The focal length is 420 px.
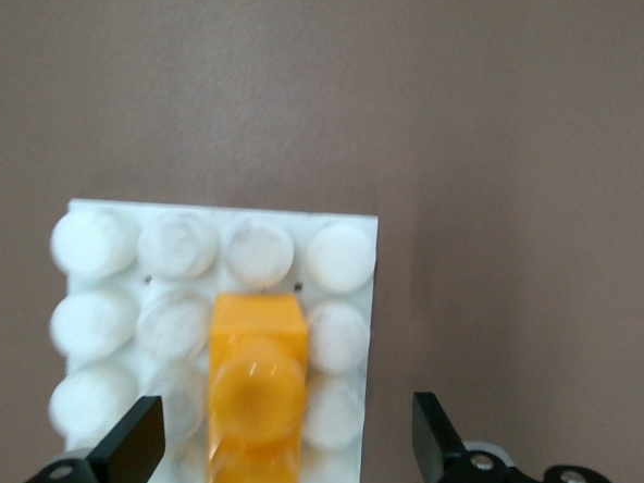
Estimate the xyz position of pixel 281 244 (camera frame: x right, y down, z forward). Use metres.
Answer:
(-0.015, 0.001, 0.153)

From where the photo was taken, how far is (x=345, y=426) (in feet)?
0.535

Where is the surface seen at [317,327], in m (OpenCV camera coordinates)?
(-0.002, 0.032, 0.158)

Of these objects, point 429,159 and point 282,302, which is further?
point 429,159

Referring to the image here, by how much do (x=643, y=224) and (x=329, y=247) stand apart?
0.473 feet

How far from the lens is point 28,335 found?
0.583 feet

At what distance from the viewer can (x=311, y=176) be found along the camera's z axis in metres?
0.178

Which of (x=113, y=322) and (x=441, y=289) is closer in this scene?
(x=113, y=322)

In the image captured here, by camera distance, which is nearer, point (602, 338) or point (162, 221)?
point (162, 221)

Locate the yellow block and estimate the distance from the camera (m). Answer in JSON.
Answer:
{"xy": [254, 391], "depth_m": 0.117}

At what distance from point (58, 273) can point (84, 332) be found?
38 millimetres

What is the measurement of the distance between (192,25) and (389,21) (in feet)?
0.268

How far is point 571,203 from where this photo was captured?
7.29 inches

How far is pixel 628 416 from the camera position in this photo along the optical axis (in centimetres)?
19.4

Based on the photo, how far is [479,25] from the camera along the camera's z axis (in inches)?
6.98

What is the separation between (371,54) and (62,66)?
0.417ft

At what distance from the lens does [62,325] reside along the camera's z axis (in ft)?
0.505

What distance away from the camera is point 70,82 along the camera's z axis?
170 millimetres
